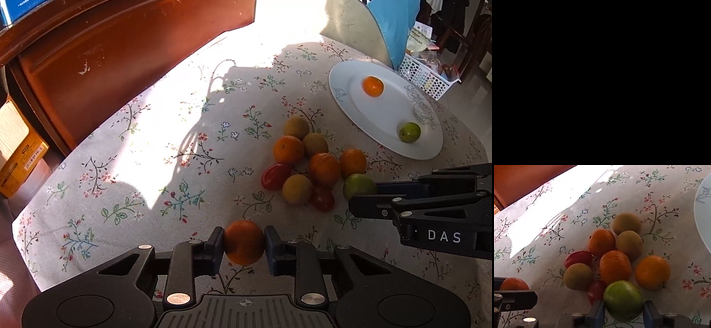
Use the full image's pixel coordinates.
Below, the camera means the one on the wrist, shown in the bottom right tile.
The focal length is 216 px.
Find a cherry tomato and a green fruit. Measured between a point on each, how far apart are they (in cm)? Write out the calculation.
Cherry tomato: pixel (596, 288), depth ≈ 19.0 cm
Green fruit: pixel (623, 299), depth ≈ 14.0 cm
Difference across the image ≈ 2.4 cm
Depth difference = 19.0 - 14.0 = 5.0 cm
Distance = √(difference across the image² + depth difference²) = √(2.4² + 5.0²) = 5.5 cm
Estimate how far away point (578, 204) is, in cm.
29.3
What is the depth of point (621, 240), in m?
0.208
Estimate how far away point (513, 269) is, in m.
0.253
